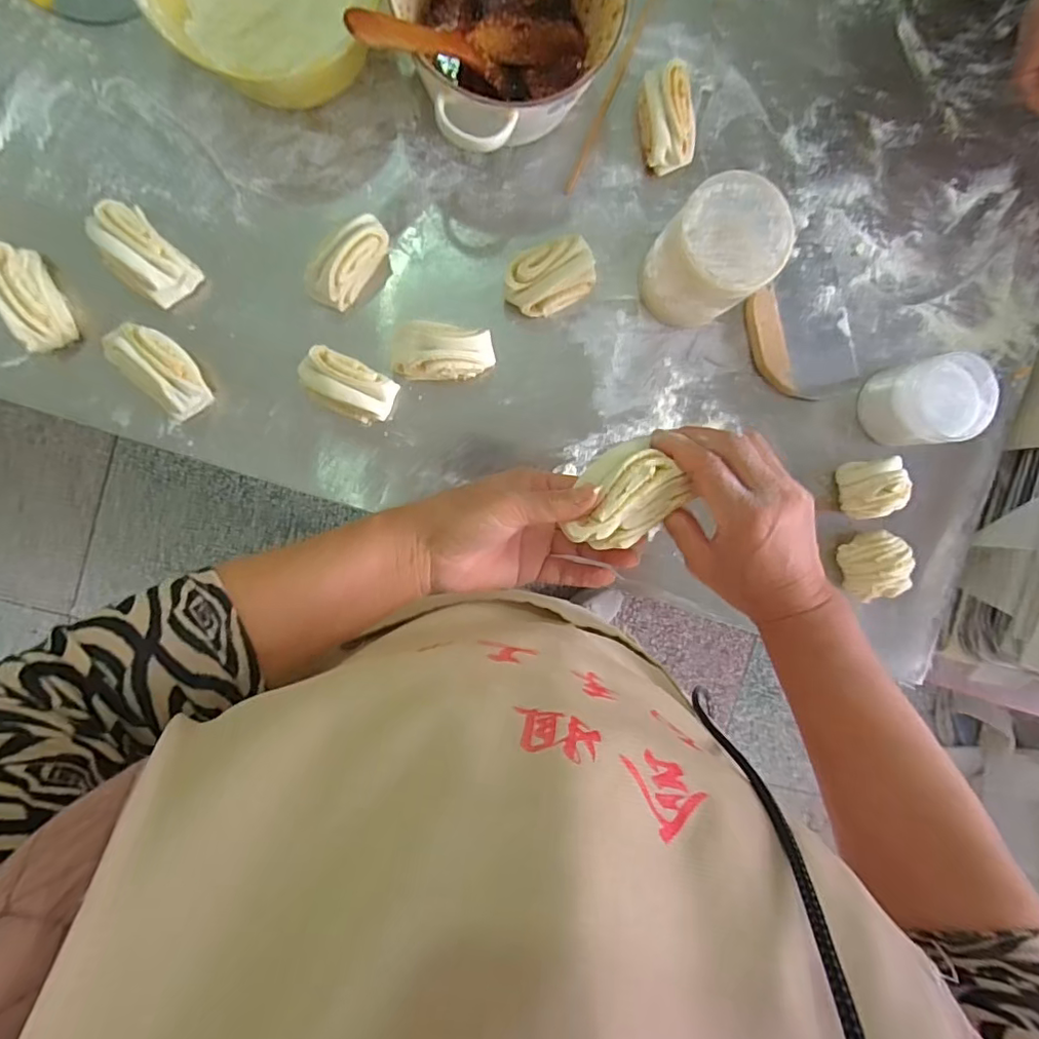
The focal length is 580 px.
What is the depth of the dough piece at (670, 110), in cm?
56.8
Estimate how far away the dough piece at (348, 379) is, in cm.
55.6
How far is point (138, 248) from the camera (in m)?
0.512
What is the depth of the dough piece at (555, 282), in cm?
56.6
